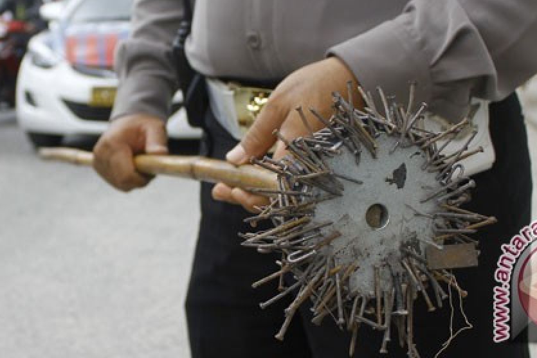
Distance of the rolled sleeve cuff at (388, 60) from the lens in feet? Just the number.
5.7
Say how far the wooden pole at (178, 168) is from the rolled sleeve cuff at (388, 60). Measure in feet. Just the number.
1.1
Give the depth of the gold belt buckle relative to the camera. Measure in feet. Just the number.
6.2
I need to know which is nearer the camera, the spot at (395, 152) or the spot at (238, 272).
spot at (395, 152)
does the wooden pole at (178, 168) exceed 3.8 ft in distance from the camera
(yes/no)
Yes
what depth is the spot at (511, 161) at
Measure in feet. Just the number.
6.0
